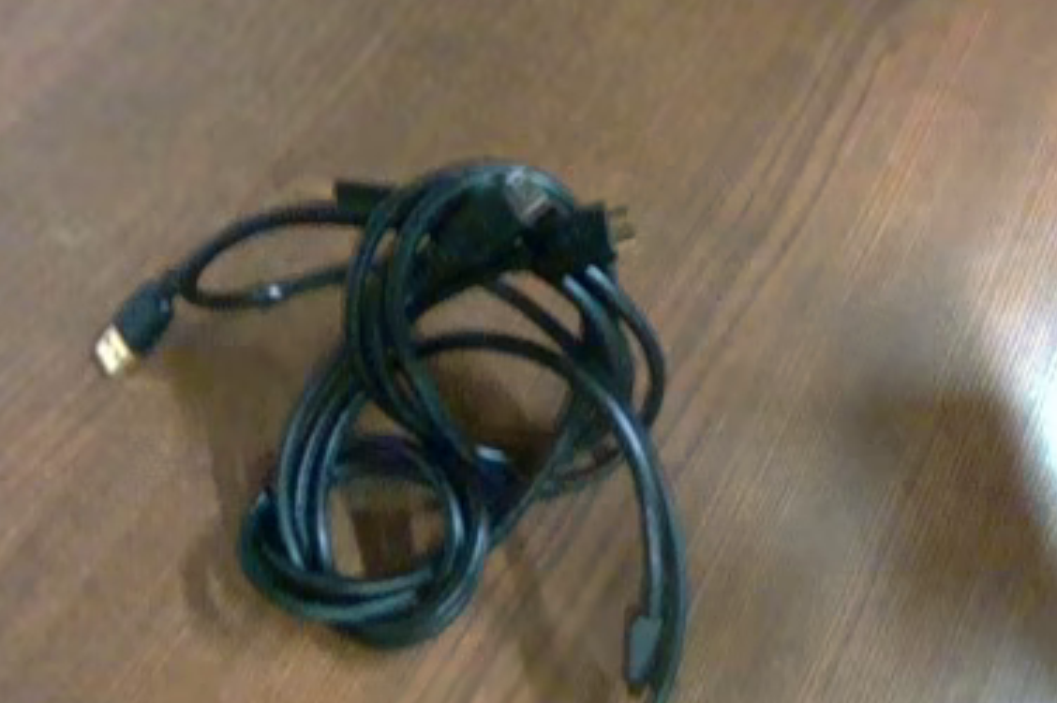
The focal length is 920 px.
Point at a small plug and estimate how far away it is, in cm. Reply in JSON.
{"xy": [144, 316], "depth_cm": 29.4}
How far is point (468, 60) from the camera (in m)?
0.36
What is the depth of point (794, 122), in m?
0.35
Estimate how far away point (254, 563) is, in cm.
26.1
